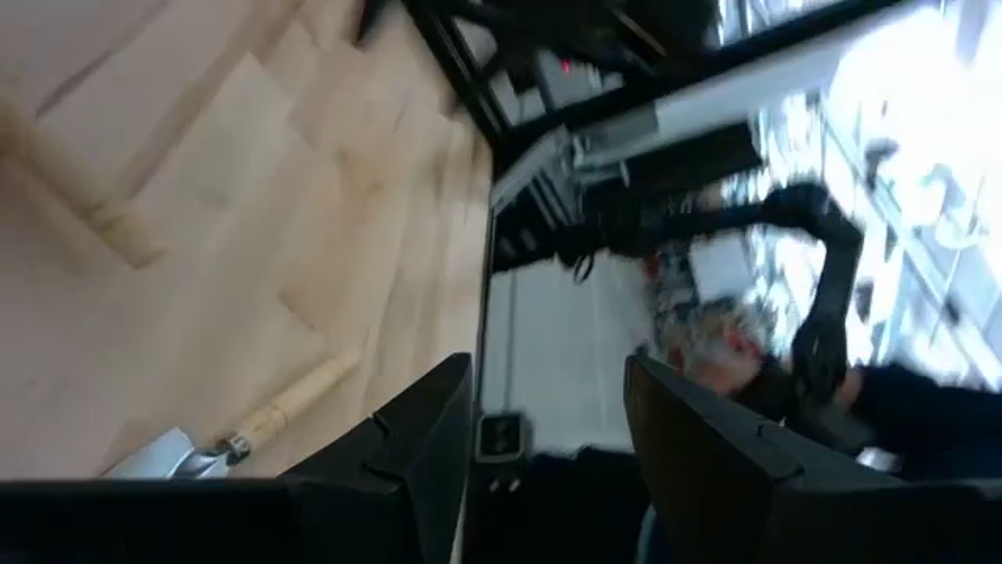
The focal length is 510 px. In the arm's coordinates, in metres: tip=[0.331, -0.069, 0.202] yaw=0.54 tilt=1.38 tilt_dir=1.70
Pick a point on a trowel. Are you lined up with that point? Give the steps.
Trowel: at (168, 459)
Going straight down, the gripper lands: left of the image
Error right in the image ≈ 0.043 m
Error up in the image ≈ 0.042 m
Image right, in the arm's axes = (cos(yaw), sin(yaw)) = (cos(0.54), sin(0.54)) = (0.858, 0.514)
Image up, in the arm's axes = (-sin(yaw), cos(yaw)) = (-0.514, 0.858)
Move = error right × image right + error up × image up = 0.043 × (0.858, 0.514) + 0.042 × (-0.514, 0.858) = (0.015, 0.058) m
Target = tip + move = (0.331, -0.069) + (0.015, 0.058) = (0.346, -0.011) m
Length of the move = √(0.015² + 0.058²) = 0.060 m
Lined up (within 0.02 m)? 0.060 ≥ 0.02, so no
